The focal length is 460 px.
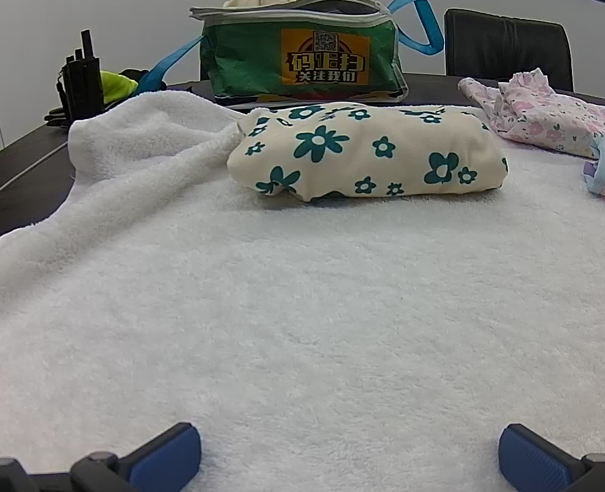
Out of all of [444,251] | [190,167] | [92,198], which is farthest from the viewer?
[190,167]

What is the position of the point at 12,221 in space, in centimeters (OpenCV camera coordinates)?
(-26.0, -3.3, 35.2)

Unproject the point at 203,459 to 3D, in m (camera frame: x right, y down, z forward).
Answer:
(-0.035, 0.070, 0.139)

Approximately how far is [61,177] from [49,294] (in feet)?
0.834

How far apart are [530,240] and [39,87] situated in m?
2.759

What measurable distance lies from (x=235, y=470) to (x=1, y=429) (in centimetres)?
10.8

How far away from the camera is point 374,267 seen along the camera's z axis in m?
0.236

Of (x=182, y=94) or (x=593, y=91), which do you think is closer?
(x=182, y=94)

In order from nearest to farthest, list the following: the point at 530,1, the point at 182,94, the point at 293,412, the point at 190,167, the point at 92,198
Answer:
the point at 293,412
the point at 92,198
the point at 190,167
the point at 182,94
the point at 530,1

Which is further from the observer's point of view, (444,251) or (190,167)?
(190,167)

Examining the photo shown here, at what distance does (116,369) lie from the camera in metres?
0.180

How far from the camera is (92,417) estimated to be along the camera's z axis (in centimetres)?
15.7

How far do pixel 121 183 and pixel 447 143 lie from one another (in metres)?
0.221

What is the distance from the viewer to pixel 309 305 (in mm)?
210

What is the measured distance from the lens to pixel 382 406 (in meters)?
0.155

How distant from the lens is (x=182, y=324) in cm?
20.4

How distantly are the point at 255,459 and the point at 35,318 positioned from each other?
155 mm

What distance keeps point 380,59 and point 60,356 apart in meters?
0.543

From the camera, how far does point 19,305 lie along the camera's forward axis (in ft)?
0.746

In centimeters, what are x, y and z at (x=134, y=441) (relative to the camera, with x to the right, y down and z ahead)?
(-6.2, 6.7, 14.6)

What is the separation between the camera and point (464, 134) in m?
0.289

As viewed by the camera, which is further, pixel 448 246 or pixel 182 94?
pixel 182 94

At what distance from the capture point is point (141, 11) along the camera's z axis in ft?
7.428
